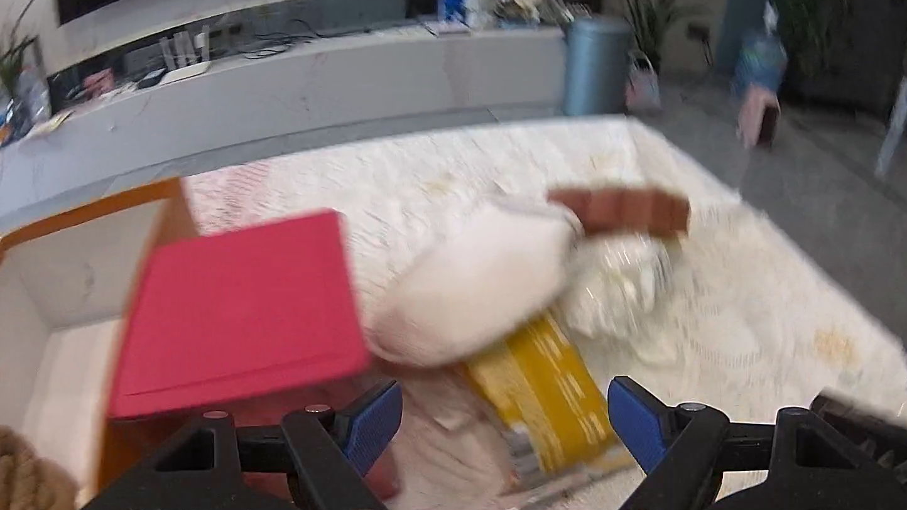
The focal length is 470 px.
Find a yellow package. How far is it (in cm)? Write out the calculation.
Pixel: (544, 396)
Opposite edges: (509, 335), (573, 469)
Size in the image = √((573 - 509)² + (469 - 335)²) = 148 px
Real size ≈ 7.7 cm
Distance = focal length × real size / size in the image = 470 × 7.7 / 148 = 24.5 cm
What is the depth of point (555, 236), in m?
0.281
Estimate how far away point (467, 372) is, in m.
0.235
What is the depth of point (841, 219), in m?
1.246
